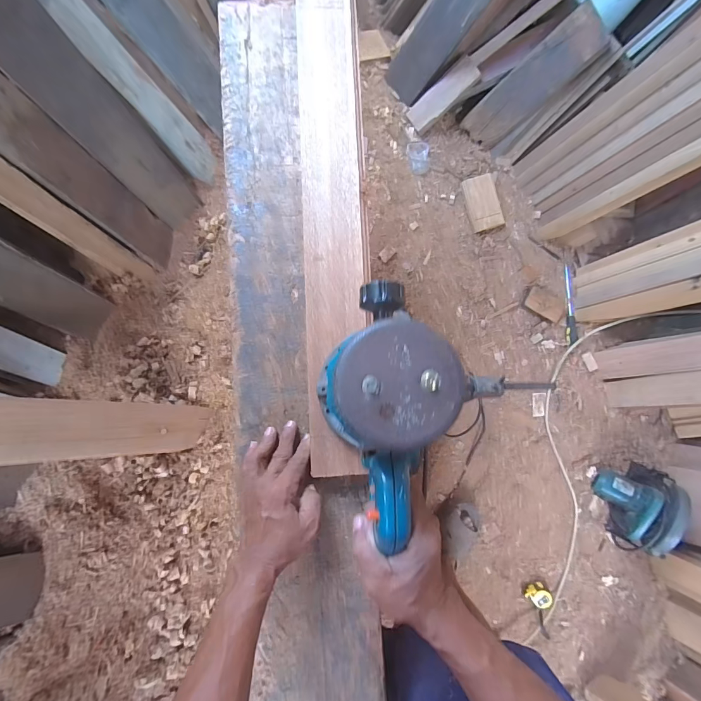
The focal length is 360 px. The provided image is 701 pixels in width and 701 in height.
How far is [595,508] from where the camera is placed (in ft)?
3.57

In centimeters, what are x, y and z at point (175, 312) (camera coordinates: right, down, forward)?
(-44.8, -9.5, 93.7)

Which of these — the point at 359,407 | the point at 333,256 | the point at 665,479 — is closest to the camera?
the point at 359,407

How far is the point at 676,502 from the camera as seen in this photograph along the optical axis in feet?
3.15

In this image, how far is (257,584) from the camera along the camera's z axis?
37.4 cm

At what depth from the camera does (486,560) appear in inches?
42.11

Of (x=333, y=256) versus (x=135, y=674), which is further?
(x=135, y=674)

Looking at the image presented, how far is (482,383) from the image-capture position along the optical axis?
1.439ft

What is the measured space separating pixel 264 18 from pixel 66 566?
40.95 inches

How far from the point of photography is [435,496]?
1099 millimetres

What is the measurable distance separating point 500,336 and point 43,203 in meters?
1.20

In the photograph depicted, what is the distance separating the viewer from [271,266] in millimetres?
526

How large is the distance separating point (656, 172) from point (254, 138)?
0.97m

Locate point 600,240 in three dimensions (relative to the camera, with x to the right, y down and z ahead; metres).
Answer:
(0.810, -0.353, 1.142)

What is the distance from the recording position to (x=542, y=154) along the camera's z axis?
3.597ft

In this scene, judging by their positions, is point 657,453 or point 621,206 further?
point 657,453

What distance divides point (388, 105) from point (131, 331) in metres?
1.01

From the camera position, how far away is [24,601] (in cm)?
65.7

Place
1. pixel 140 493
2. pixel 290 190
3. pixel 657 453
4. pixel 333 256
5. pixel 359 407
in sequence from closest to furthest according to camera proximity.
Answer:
1. pixel 359 407
2. pixel 333 256
3. pixel 290 190
4. pixel 140 493
5. pixel 657 453

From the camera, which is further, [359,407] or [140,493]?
[140,493]

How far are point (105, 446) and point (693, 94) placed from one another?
145.0cm

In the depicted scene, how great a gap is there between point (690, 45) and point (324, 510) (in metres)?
1.17

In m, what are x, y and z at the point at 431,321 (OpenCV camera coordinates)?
(0.263, -0.093, 1.145)
